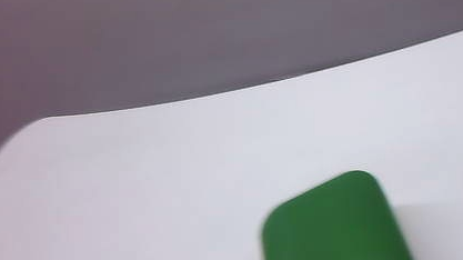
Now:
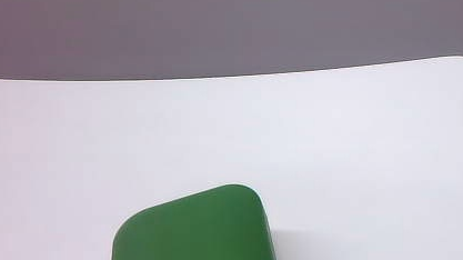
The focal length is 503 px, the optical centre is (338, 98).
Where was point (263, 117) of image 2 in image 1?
[364, 103]
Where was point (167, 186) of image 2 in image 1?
[291, 180]
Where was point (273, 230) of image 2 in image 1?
[396, 206]
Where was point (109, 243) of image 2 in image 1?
[254, 237]
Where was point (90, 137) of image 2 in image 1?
[218, 147]
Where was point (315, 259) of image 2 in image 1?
[438, 228]
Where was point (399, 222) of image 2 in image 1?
out of view
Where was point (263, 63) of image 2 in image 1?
[352, 48]
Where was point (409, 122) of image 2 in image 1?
out of view
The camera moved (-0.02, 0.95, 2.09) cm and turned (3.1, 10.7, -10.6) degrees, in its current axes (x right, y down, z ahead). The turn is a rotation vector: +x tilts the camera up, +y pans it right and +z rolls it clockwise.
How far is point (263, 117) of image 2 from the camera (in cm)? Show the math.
In image 1: (364, 103)
Lens distortion: small
Without the rotation = (364, 103) rotated by (-3.1, -10.7, 10.6) degrees = (266, 126)
Shift in y = 126 - 117 = 9 px, too small to triangulate
Estimated depth ≈ 44.5 cm
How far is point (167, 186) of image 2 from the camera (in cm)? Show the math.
In image 1: (291, 180)
Lens distortion: small
Without the rotation = (291, 180) rotated by (-3.1, -10.7, 10.6) degrees = (175, 192)
Shift in x = 175 - 167 = 8 px, too small to triangulate
Estimated depth ≈ 39.3 cm
